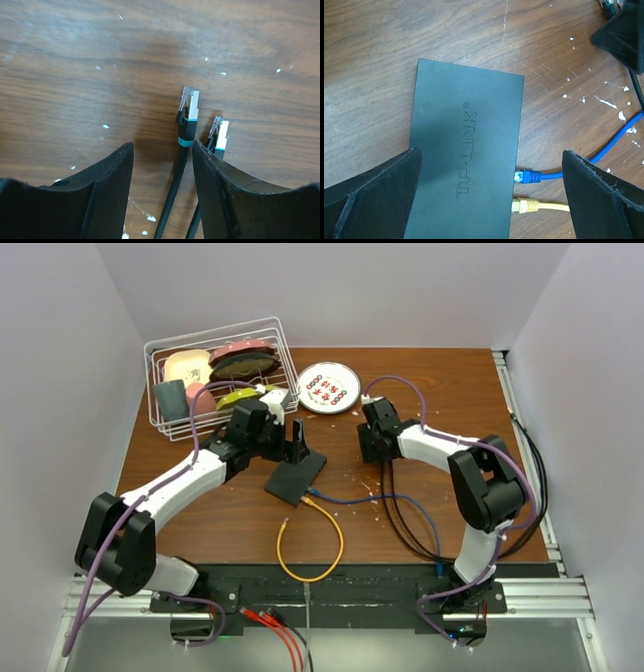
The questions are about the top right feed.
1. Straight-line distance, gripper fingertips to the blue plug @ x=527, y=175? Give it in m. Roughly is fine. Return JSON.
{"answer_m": 0.13}
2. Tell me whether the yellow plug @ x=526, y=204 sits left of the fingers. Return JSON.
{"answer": false}
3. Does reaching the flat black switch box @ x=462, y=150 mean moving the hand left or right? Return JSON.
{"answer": "left"}
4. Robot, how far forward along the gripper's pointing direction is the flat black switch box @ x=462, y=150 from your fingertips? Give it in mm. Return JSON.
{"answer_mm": 50}
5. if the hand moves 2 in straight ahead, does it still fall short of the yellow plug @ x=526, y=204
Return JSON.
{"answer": false}
